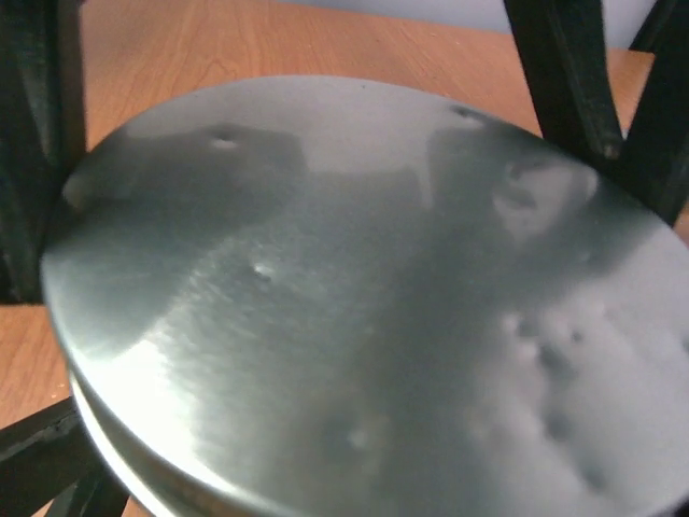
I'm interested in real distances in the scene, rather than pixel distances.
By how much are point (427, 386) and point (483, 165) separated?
0.136ft

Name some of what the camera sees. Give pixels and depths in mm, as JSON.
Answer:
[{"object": "metal disc", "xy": [355, 302], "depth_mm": 41}]

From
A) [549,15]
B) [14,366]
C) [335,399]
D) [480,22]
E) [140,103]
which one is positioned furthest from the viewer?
[480,22]

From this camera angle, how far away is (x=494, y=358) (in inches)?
1.53

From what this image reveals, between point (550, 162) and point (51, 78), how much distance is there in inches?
2.96

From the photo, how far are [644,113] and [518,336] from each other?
0.166 ft

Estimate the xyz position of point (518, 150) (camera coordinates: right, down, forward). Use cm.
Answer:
(2.9, -1.8, 7.1)

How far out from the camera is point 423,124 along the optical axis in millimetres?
72

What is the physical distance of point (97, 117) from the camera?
0.24 metres

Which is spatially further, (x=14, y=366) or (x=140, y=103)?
(x=140, y=103)

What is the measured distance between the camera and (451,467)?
1.21 inches

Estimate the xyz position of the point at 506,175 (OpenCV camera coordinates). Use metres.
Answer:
(0.025, -0.013, 0.064)

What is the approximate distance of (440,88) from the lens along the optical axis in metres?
0.36

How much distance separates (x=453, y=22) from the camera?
1.842ft

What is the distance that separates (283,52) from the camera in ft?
1.19

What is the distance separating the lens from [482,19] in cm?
56.4

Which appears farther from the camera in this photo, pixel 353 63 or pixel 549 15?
pixel 353 63
